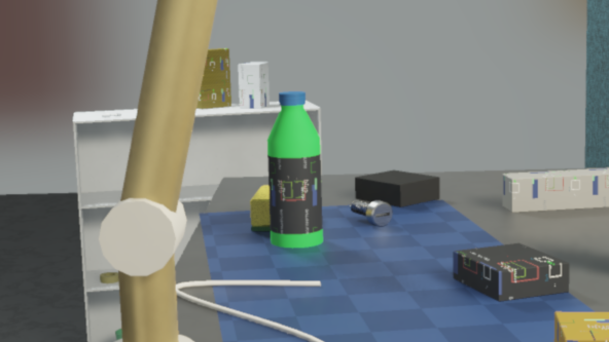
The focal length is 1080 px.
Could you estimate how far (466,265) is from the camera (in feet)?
3.418

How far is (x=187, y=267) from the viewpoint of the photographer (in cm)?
114.1

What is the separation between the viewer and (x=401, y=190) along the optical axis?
1.411 m

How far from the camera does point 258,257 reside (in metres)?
1.176

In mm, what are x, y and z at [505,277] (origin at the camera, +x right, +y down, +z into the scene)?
(182, 97, 989)

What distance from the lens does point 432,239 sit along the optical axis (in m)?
1.234

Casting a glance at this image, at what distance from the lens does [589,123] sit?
96.64 inches

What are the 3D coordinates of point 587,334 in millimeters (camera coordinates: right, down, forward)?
(199, 115, 769)

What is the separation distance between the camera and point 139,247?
2.434 ft

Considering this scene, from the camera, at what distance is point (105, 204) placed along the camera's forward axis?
2.903 meters

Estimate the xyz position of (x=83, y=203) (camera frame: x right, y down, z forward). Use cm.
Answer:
(-60.3, 9.0, 292.6)

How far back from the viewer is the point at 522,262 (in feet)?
3.330

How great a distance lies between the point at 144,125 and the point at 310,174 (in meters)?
0.481
